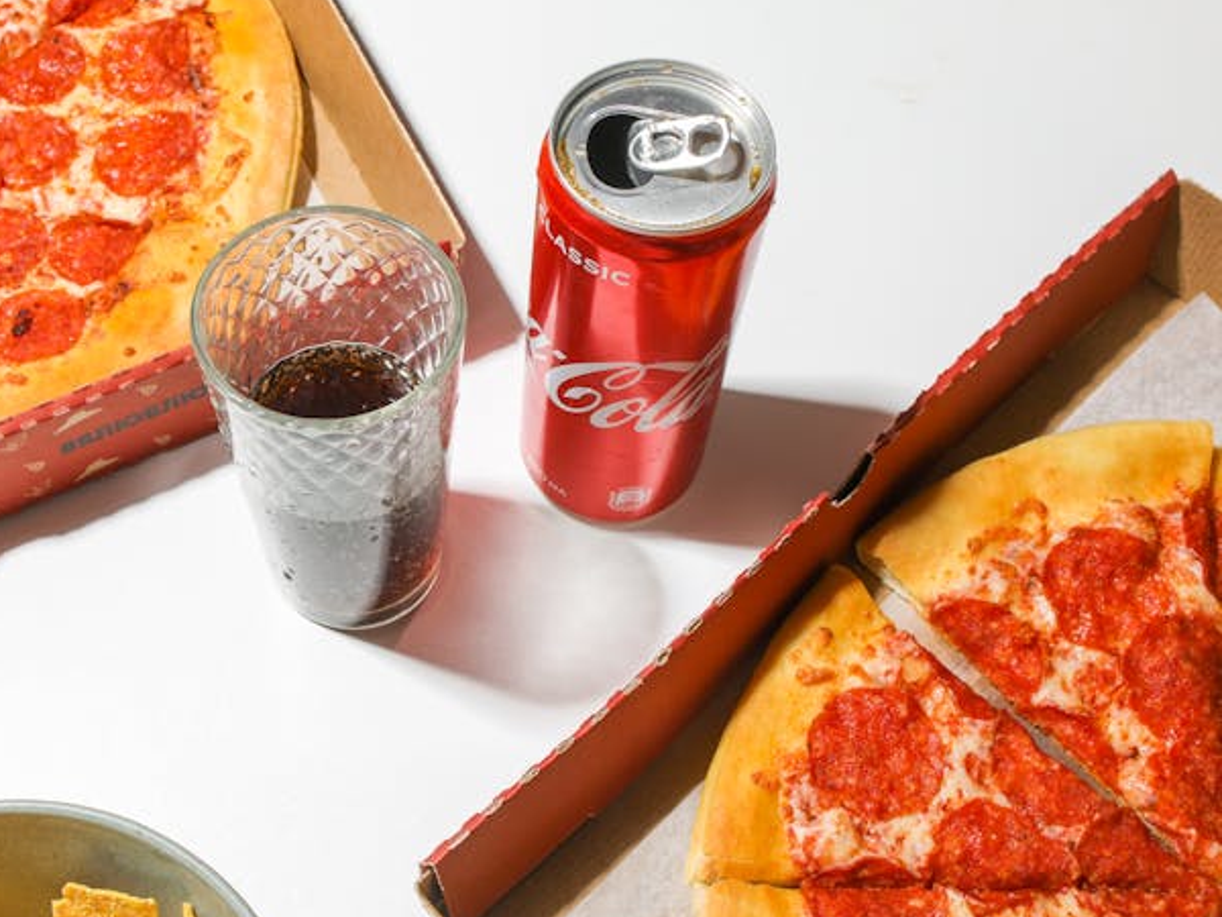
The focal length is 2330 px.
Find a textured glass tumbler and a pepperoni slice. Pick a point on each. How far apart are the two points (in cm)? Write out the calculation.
Textured glass tumbler: at (308, 441), depth: about 60.1 cm
Pepperoni slice: at (998, 850), depth: about 63.1 cm
Offset in the image plane: about 21.5 cm
Depth offset = 63.1 - 60.1 = 3.0 cm
Total distance = sqrt(offset in the image plane^2 + depth offset^2) = sqrt(21.5^2 + 3.0^2) = 21.7 cm
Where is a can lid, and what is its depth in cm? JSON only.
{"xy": [662, 147], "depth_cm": 58.1}
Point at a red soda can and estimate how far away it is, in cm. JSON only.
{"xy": [636, 282], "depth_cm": 58.5}
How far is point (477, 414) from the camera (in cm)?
72.3
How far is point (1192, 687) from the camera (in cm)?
64.3
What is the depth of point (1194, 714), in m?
0.642
